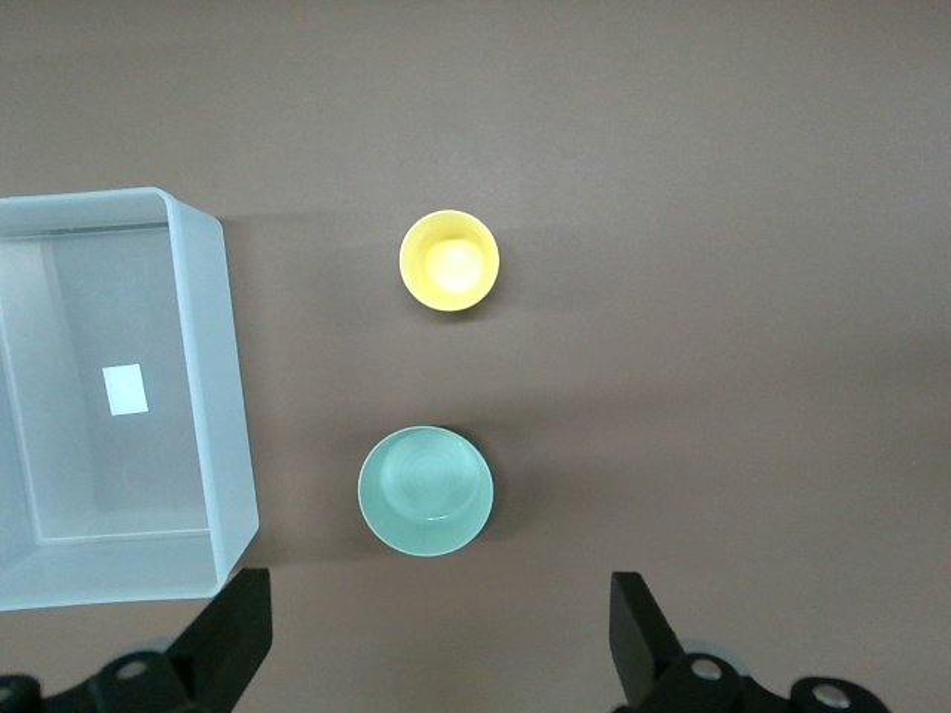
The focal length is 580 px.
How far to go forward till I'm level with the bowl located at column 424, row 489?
38.6 centimeters.

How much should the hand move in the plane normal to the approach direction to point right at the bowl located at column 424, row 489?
4.4 centimeters left / 9.4 centimeters down.

